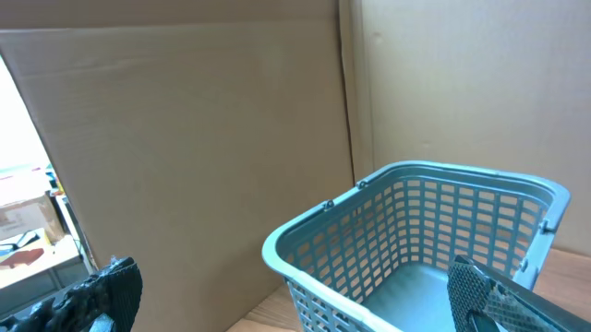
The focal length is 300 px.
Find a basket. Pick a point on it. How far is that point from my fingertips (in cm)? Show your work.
Where the fingertips would meet: at (293, 272), depth ≈ 9.5 cm
Basket: at (362, 254), depth ≈ 62.5 cm
Forward = object depth - fingertip depth = 62.5 - 9.5 = 53.0 cm
Right of the fingertips ≈ 13.9 cm
Down from the fingertips ≈ 14.9 cm
Straight-line distance = sqrt(forward^2 + right^2 + down^2) = sqrt(53.0^2 + 13.9^2 + 14.9^2) = 56.8 cm
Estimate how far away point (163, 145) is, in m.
0.510
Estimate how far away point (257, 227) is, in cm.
68.1
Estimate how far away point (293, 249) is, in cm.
47.7
